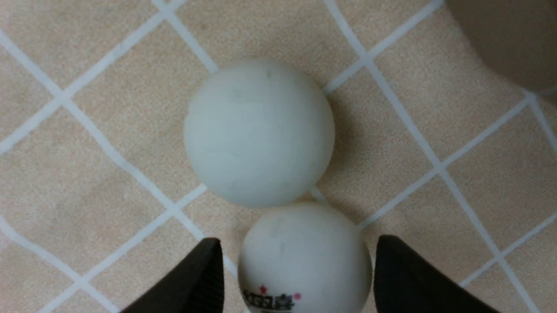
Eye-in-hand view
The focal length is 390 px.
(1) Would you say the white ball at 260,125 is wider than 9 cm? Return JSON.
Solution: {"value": false}
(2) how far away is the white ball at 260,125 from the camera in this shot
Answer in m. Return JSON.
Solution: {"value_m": 0.092}
